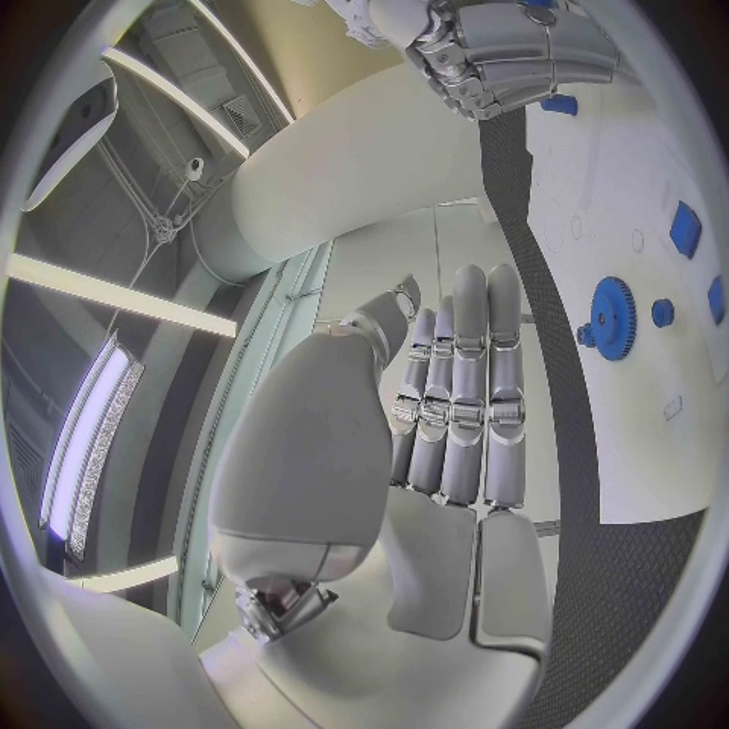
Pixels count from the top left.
checking depth order, the spot at pixel (184, 418) or the spot at pixel (275, 293) nearer the camera? Tell me briefly. The spot at pixel (184, 418), I think.
State how much farther from the camera the spot at pixel (316, 216) is than the spot at pixel (359, 167). Report lengths in cm. Tell me briefly. Just about 22.4 centimeters.
Nearer to camera: the spot at pixel (192, 357), or the spot at pixel (541, 489)? Answer in a sentence. The closer one is the spot at pixel (541, 489).
